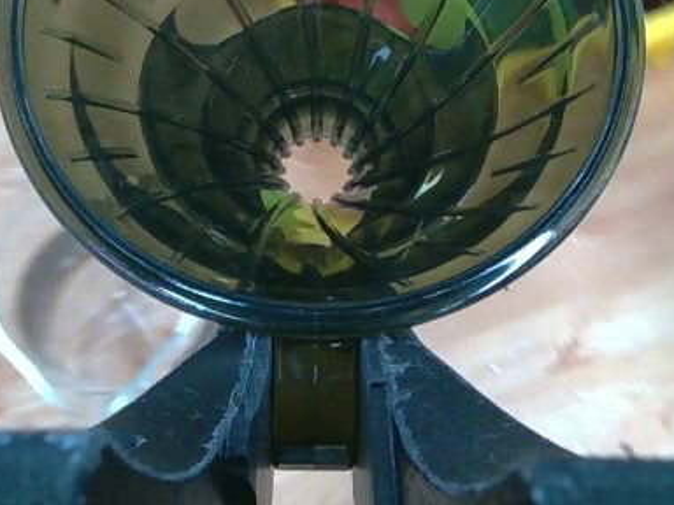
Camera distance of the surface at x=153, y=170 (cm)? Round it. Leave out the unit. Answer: 15
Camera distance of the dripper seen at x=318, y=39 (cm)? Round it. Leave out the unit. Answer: 17
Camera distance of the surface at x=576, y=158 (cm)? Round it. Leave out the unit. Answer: 12
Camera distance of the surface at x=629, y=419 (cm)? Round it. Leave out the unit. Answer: 37
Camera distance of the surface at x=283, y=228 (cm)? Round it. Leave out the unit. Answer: 17
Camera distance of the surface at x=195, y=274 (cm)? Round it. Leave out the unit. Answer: 11
